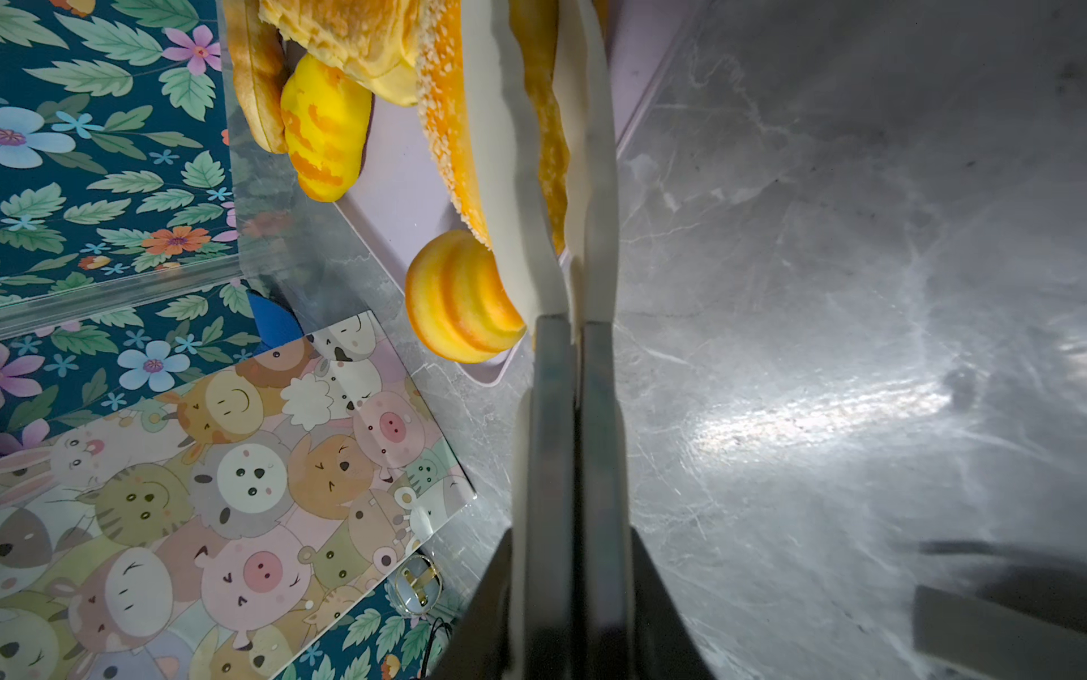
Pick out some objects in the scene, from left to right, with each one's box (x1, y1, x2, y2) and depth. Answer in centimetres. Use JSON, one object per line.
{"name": "cartoon animal print board", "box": [0, 312, 474, 680], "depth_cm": 26.1}
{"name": "floral fabric", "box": [276, 579, 457, 680], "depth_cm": 74.2}
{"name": "yellow toy bread", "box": [280, 54, 374, 202], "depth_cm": 23.6}
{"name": "pink tray", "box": [336, 0, 700, 386], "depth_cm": 27.3}

